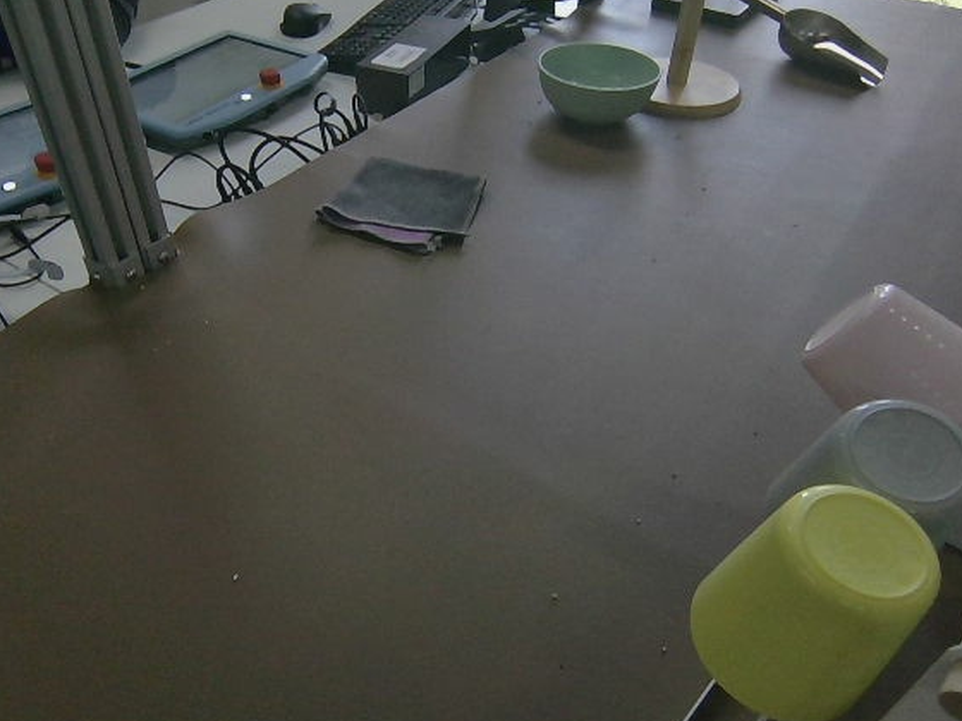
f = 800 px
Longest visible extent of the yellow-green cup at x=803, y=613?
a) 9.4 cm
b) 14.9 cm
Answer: a)
